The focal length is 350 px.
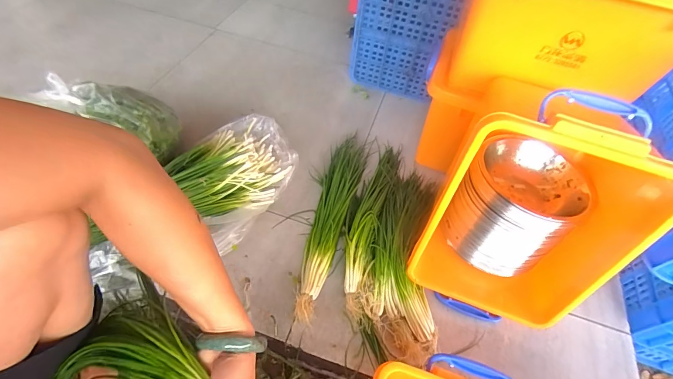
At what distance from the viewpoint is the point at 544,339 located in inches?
24.60

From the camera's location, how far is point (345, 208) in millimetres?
729

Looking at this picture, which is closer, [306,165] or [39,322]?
[39,322]

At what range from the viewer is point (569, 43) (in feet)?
1.76

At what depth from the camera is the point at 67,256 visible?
286mm

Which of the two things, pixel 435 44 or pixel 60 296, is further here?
pixel 435 44

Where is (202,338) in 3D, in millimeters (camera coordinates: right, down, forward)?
(-136, 151, 354)

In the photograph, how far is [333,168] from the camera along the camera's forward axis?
0.81m

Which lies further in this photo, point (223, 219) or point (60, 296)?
point (223, 219)

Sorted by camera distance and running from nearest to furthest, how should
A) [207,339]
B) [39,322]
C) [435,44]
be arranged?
1. [39,322]
2. [207,339]
3. [435,44]

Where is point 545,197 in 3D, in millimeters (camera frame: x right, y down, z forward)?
(370, 13, 614)

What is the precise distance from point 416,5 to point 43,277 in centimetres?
86.6

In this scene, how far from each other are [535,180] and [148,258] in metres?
0.63

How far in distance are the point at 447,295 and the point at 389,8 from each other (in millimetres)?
678

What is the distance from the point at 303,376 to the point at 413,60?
2.618 ft

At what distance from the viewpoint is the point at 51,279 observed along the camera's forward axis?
274 millimetres

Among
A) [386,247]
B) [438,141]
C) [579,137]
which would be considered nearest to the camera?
[579,137]

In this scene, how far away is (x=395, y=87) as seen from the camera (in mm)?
1008

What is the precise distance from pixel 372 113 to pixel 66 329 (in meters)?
0.79

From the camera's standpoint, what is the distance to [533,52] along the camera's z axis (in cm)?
57.2

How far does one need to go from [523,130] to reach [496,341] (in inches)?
15.57

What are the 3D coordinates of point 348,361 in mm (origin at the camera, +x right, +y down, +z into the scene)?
(19, 285, 576)

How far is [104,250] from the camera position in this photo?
0.55 meters
